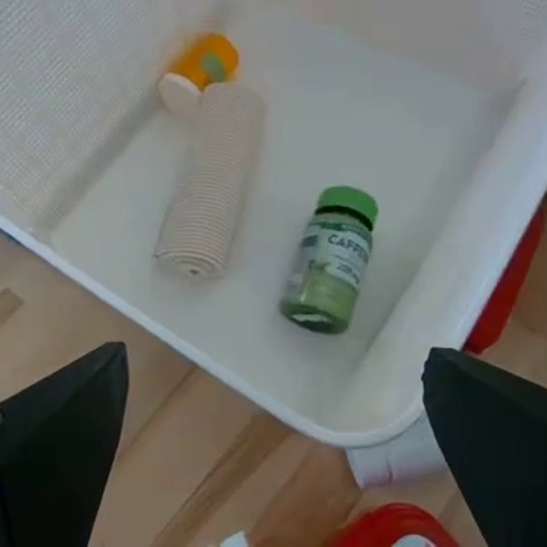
If the green bottle at column 330, row 260 were nudged slightly to the right from the camera's view, would the green bottle at column 330, row 260 and the beige roll end up further apart or closer together?
A: further apart
B: closer together
=> A
If you're looking at the green bottle at column 330, row 260 in the image and want to look at the beige roll next, which way do you shift your gaze, right or left?
A: left
B: right
=> A
